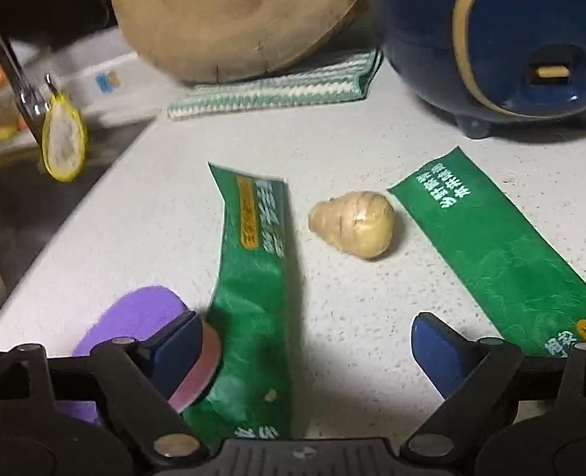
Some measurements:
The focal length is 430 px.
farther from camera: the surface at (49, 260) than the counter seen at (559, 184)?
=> Yes.
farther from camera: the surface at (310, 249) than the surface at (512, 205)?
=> Yes.
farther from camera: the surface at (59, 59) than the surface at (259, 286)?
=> Yes.
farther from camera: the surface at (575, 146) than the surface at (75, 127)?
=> No.
